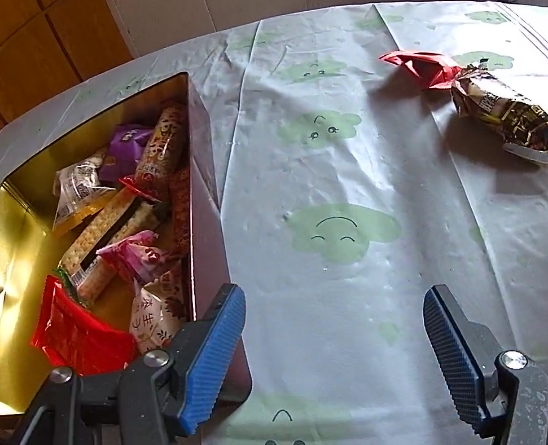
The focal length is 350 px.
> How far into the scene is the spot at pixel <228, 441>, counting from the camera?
Roughly 15.2 cm from the viewpoint.
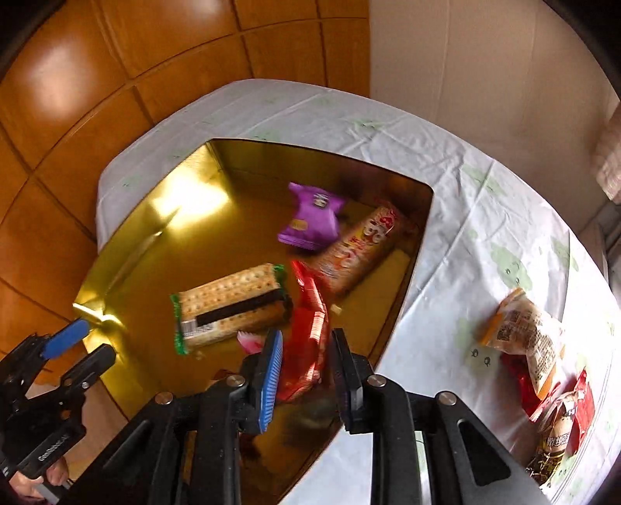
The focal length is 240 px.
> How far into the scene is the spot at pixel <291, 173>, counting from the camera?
Roughly 24.7 cm from the viewpoint.
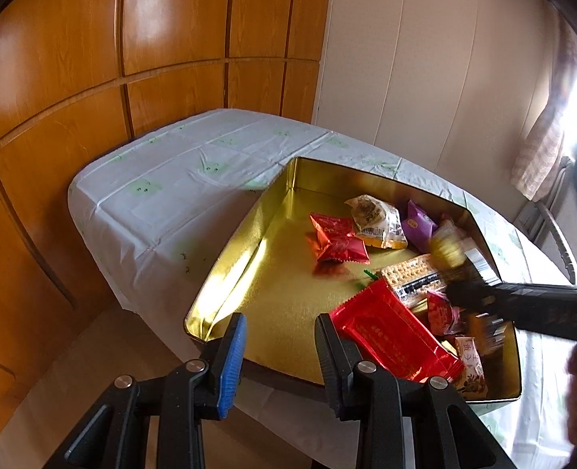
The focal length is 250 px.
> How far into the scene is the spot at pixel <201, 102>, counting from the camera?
Roughly 68.0 cm from the viewpoint.
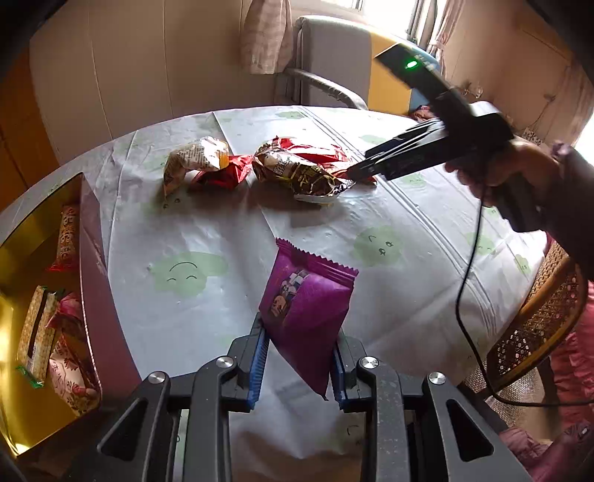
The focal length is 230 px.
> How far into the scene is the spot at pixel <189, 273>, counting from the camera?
Roughly 17.5 cm from the viewpoint.
